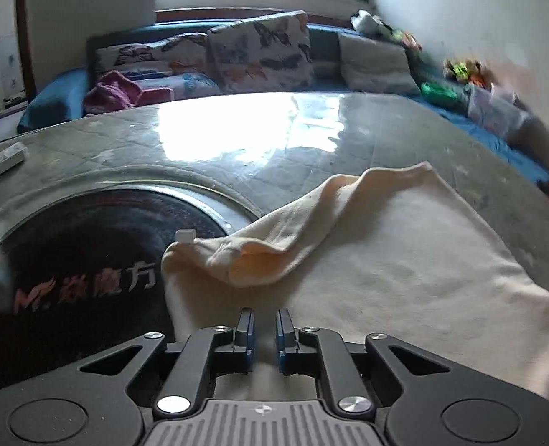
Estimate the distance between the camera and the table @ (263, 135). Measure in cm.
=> approximately 36 cm
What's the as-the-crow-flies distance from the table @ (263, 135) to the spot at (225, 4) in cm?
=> approximately 229 cm
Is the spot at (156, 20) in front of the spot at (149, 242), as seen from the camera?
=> no
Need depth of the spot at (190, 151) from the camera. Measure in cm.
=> approximately 32 cm
